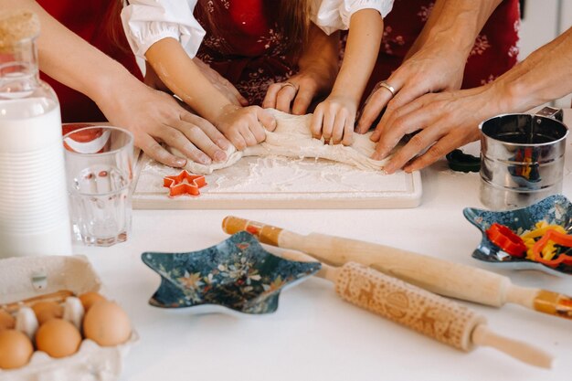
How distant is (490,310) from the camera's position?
3.23ft

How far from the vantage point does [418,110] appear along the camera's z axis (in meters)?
1.37

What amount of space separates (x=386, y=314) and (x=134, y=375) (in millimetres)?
288

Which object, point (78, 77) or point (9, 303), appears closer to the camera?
point (9, 303)

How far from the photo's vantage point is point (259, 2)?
1.68 metres

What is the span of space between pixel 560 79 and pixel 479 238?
1.10ft

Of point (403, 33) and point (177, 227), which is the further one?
point (403, 33)

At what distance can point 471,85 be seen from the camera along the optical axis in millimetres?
1987

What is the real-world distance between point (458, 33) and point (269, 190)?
53 cm

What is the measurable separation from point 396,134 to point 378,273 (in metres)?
0.42

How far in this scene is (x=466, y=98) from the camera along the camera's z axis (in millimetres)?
1363

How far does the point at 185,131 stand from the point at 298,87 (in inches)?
10.4

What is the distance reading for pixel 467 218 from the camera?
1.11 m

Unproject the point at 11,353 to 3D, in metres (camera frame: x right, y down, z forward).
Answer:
(-0.26, 0.15, 0.81)

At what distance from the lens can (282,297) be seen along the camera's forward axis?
1027mm

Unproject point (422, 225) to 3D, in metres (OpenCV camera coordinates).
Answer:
(0.19, 0.05, 1.19)

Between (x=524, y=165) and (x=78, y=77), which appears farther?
(x=78, y=77)

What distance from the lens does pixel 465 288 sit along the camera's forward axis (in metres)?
0.97

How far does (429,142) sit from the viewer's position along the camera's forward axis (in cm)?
134

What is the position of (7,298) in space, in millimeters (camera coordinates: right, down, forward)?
(-324, 126, 989)

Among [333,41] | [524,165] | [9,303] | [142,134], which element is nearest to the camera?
[9,303]

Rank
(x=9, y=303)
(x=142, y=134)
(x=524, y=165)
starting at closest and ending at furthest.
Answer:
(x=9, y=303), (x=524, y=165), (x=142, y=134)

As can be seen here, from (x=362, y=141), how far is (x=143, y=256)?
492 mm
